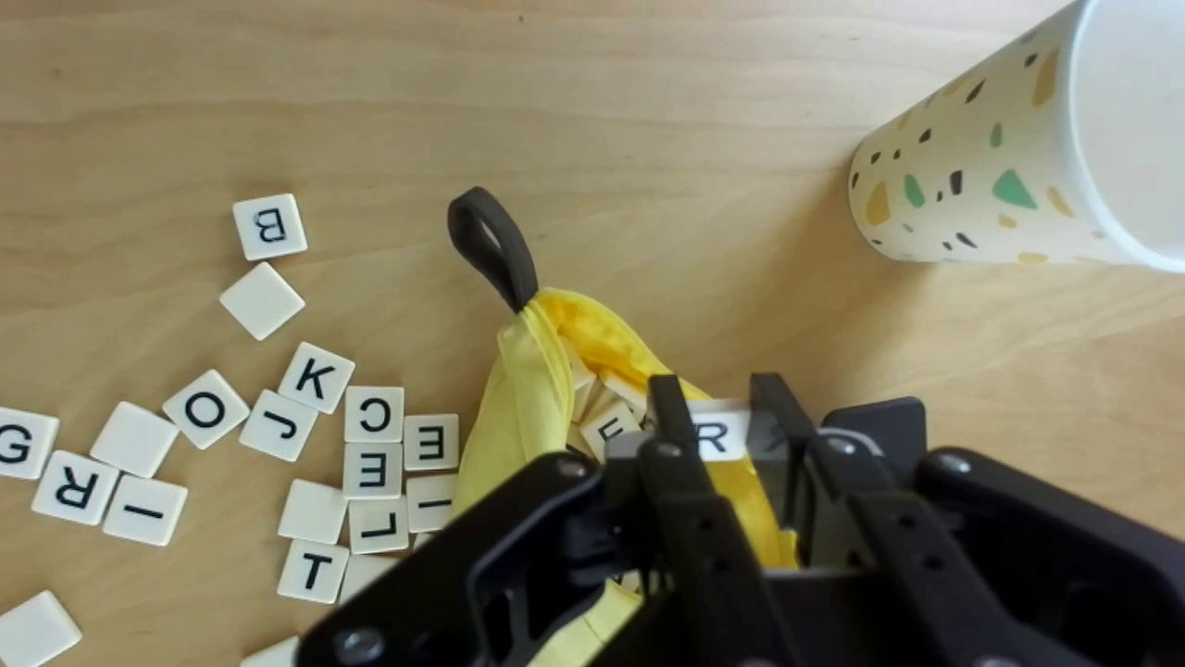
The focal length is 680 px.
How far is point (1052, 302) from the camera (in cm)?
31.1
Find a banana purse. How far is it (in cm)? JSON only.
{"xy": [515, 397], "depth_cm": 20.5}
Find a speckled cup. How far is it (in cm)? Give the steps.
Location: (991, 168)
Edge pixels: (1016, 39), (1016, 262)
Span in pixels = 262 − 39 = 223 px
Actual span ≈ 6.8 cm
Depth = focal length × actual span ÷ span in pixels = 680 × 6.8 ÷ 223 = 20.7 cm
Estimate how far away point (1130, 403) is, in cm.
32.4
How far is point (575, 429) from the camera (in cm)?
23.9
